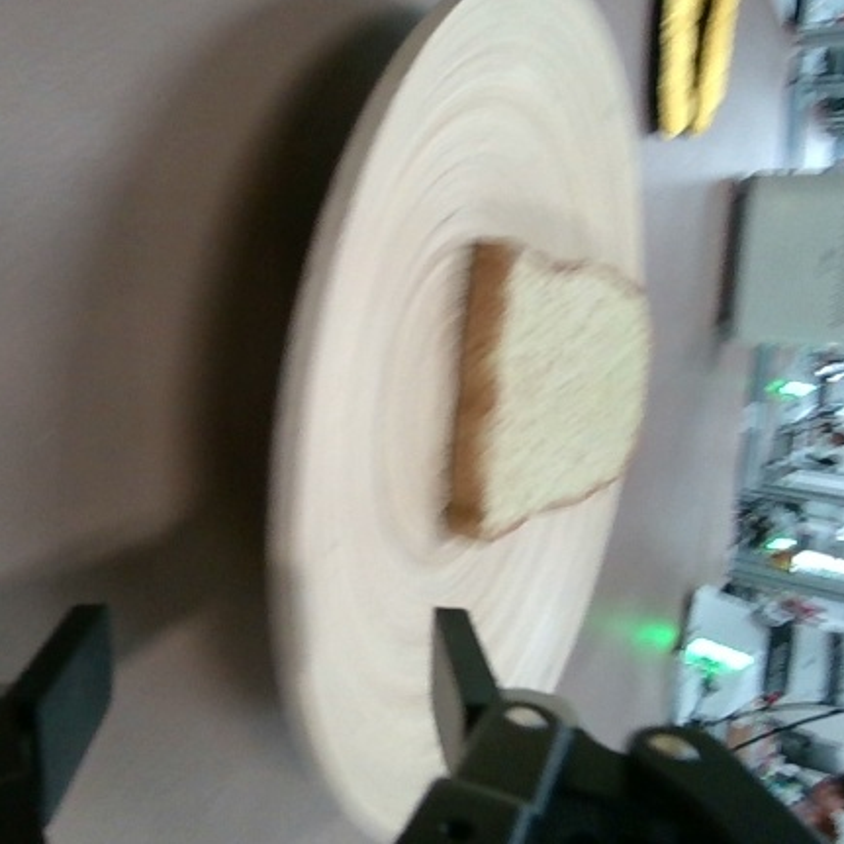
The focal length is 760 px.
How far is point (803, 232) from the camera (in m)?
1.038
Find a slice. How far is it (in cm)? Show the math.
Position in the image: (557, 333)
Opposite edges: (537, 514), (564, 263)
Apparent size = sqrt((564 - 537)^2 + (514 - 263)^2) = 252 px
Actual size ≈ 10.7 cm
Depth = focal length * actual size / apparent size = 760 * 10.7 / 252 = 32.3 cm
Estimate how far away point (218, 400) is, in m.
0.205
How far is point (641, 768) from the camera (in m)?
0.101
